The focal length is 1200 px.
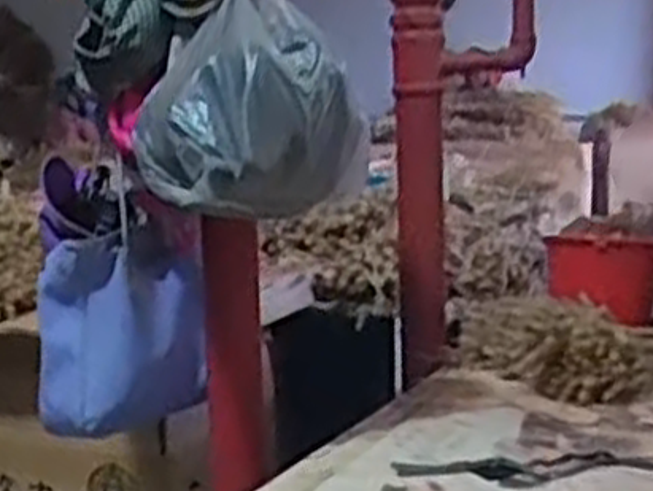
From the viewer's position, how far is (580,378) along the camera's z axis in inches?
68.41

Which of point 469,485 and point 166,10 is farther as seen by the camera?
point 166,10

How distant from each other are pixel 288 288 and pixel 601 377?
0.74 metres

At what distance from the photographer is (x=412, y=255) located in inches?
88.13

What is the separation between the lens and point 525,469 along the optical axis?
4.503 feet

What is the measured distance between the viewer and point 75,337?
1.58 meters

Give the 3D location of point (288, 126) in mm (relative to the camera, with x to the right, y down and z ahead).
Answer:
(-46, -141, 1430)

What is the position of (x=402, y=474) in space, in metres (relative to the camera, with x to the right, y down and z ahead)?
(0.085, 0.258, 1.360)

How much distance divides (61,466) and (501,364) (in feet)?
2.46

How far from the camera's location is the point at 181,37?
153.2cm

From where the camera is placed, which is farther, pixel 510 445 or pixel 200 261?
pixel 200 261

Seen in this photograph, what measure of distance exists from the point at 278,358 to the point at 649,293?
663 mm

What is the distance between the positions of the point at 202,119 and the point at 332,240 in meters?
1.24

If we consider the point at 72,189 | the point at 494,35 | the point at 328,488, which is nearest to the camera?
the point at 328,488

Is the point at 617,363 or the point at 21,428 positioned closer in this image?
the point at 617,363

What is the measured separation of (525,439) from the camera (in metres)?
1.50

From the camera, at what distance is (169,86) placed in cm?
143.8

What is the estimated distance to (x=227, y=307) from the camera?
70.20 inches

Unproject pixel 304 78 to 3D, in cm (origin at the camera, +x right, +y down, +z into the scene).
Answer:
(-2.7, -19.9, 144.5)

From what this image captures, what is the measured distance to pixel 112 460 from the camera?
197.1 centimetres

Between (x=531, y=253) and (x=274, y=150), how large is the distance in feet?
4.43

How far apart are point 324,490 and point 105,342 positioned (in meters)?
0.44

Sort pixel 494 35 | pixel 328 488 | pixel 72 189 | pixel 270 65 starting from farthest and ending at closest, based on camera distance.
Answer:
pixel 494 35, pixel 72 189, pixel 270 65, pixel 328 488
